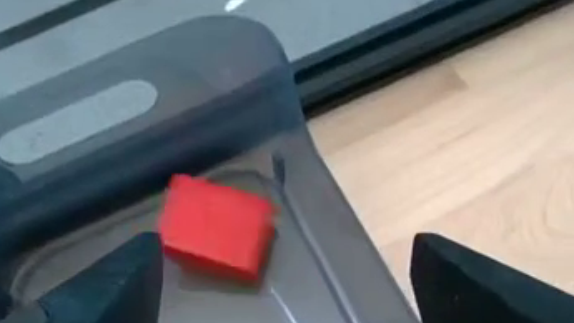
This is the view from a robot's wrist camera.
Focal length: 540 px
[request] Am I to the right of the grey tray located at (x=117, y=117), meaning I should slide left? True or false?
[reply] true
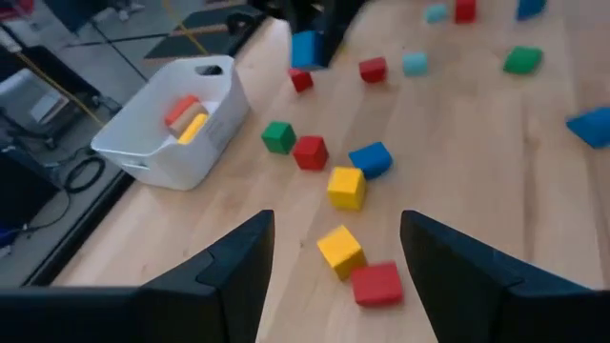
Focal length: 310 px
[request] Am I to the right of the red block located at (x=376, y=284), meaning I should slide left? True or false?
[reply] false
